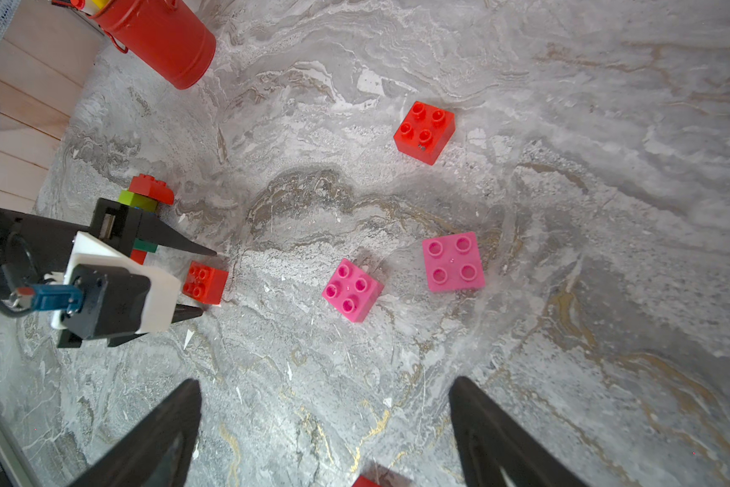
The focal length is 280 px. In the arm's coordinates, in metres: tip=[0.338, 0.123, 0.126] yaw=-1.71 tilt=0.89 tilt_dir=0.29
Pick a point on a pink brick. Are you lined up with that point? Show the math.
Pink brick: at (352, 289)
Going straight down, the gripper lands at: (405, 365)
Error right in the image ≈ -0.030 m
Error up in the image ≈ 0.048 m
Image right, in the arm's axes = (cos(yaw), sin(yaw)) = (cos(-1.71), sin(-1.71)) = (-0.139, -0.990)
Image up, in the arm's axes = (-sin(yaw), cos(yaw)) = (0.990, -0.139)
Move = error right * image right + error up * image up = -0.030 * (-0.139, -0.990) + 0.048 * (0.990, -0.139) = (0.052, 0.023) m
Target = tip + move = (0.338, 0.123) + (0.052, 0.023) = (0.390, 0.146) m
Distance to move = sqrt(0.052^2 + 0.023^2) = 0.057 m
Lined up (within 0.02 m)? 0.057 >= 0.02, so no
